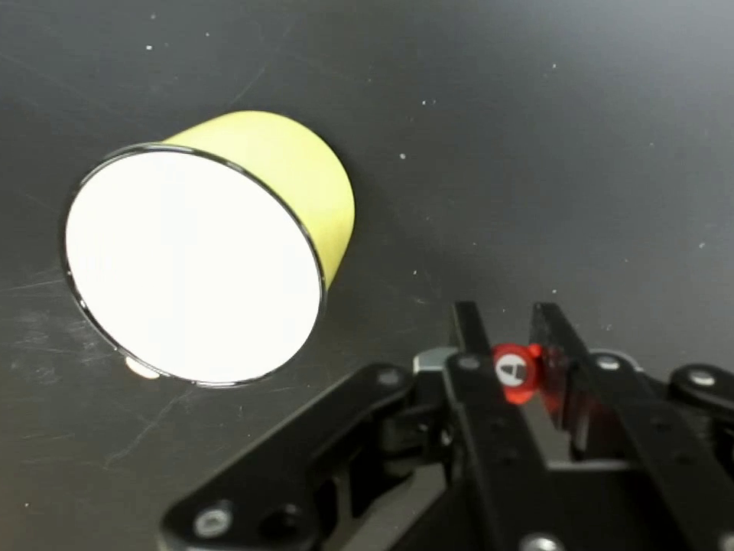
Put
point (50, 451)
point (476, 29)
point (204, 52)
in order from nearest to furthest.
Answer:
point (476, 29) → point (204, 52) → point (50, 451)

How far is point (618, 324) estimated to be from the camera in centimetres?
28.5

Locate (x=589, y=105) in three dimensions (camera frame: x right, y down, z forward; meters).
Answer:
(0.097, -0.074, 0.237)

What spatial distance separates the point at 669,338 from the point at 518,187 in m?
0.118

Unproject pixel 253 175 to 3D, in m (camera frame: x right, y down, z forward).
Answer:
(-0.036, -0.032, 0.183)

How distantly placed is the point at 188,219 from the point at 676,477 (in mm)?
163

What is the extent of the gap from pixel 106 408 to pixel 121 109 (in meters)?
0.200

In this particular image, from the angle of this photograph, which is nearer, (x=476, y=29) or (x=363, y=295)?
(x=476, y=29)

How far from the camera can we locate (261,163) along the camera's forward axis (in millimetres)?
196

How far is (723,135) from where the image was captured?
0.233m

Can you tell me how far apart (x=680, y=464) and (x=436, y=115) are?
195mm

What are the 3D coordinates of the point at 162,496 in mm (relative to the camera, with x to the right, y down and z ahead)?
(-145, 157, 411)

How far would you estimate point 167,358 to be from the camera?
8.83 inches

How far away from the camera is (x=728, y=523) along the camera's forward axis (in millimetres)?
70

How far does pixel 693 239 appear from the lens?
0.843ft

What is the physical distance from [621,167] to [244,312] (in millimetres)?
176

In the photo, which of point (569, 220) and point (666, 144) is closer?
point (666, 144)

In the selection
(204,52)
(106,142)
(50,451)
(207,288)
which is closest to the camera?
(207,288)

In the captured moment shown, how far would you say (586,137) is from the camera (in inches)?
9.58

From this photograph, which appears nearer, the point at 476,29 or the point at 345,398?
the point at 345,398

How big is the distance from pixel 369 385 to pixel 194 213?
10.5 cm

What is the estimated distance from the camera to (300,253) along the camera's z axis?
19.4cm

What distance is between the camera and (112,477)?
1.344ft
